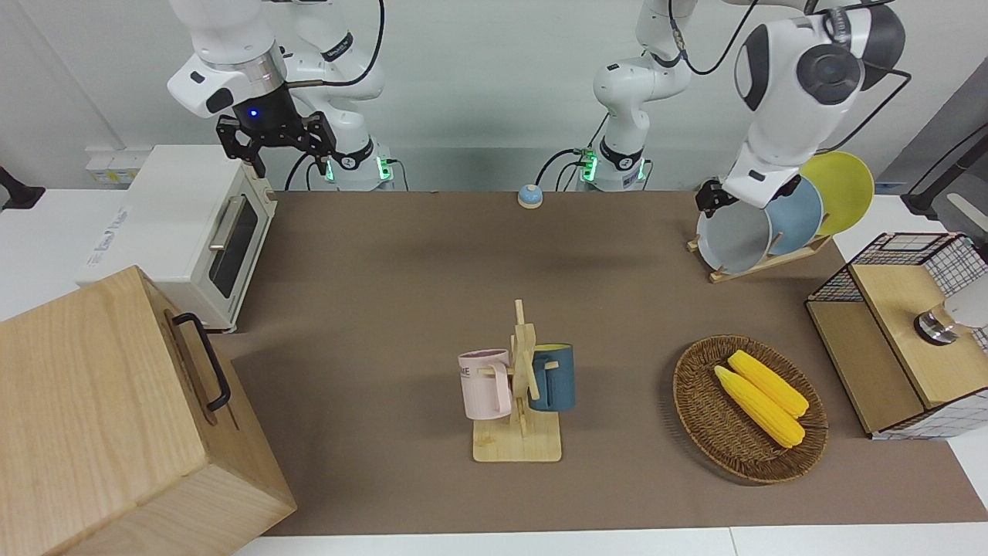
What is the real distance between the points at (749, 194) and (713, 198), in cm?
11.5
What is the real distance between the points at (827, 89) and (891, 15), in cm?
15.5
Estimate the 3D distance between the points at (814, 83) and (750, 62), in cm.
10.3
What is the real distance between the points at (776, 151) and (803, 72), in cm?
11.3
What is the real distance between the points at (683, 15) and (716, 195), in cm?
48.6
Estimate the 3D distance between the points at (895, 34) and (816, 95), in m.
0.15
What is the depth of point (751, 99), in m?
0.62
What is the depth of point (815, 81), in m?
0.53
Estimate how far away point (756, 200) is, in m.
0.66
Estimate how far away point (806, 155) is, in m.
0.63
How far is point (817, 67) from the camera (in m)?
0.53
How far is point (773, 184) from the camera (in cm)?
65.2
